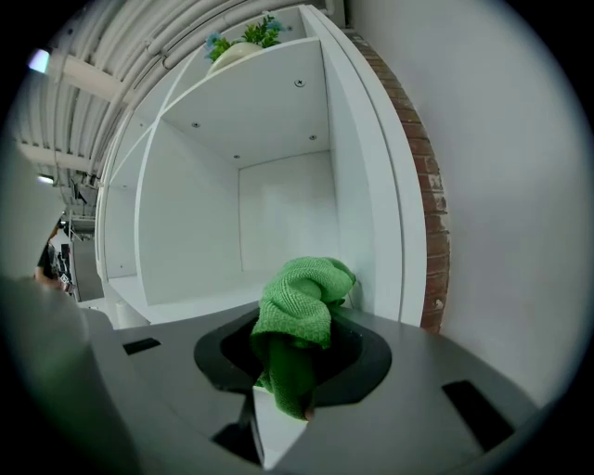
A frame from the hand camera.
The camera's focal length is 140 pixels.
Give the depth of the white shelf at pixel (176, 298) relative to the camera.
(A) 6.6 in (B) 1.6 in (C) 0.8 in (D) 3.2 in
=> (A)
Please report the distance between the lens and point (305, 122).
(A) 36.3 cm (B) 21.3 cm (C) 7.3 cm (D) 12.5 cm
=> (B)
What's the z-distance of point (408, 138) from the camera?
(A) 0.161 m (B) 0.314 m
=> (B)
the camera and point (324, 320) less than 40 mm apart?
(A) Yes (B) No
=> (B)
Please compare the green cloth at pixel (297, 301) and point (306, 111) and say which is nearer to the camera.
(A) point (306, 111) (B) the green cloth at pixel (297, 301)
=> (B)
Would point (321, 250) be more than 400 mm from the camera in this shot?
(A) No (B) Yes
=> (A)
